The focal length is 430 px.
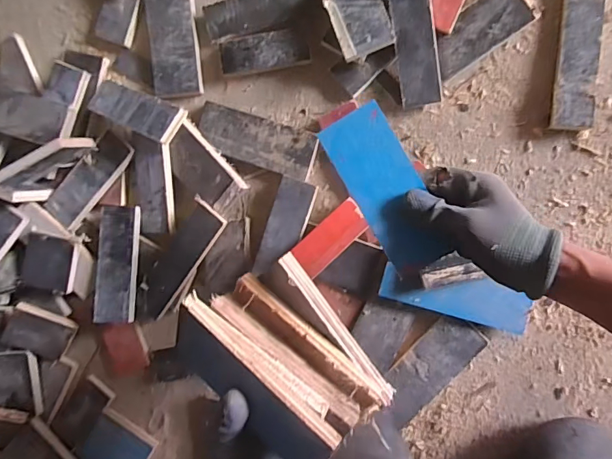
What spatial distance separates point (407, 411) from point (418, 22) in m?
0.477

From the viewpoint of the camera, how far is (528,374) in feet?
1.705

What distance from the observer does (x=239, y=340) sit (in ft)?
1.168

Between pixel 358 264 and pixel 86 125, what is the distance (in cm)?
43.2

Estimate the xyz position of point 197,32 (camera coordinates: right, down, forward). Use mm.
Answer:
(-145, -268, 597)

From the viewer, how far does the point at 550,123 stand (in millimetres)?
487

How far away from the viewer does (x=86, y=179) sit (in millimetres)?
627

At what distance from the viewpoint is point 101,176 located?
62.2 centimetres

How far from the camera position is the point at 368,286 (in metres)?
0.545

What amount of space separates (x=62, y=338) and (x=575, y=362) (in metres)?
0.687

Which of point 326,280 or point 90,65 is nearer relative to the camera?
point 326,280

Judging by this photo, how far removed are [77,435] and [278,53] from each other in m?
0.615

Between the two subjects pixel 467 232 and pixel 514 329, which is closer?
pixel 467 232

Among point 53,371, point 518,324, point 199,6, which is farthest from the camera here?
point 53,371

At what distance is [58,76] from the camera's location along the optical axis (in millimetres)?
623

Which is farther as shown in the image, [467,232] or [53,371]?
[53,371]

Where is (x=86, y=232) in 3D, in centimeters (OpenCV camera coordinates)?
(-30.4, 0.4, 63.9)

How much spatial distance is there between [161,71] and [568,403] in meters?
0.683

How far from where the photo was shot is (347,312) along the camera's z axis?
553mm

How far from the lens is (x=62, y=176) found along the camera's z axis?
0.658 meters

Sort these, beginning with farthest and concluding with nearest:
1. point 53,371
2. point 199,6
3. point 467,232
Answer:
point 53,371, point 199,6, point 467,232

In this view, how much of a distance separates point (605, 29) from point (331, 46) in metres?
0.327

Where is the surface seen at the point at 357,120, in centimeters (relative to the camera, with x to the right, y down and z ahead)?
(4.7, -9.8, 38.0)
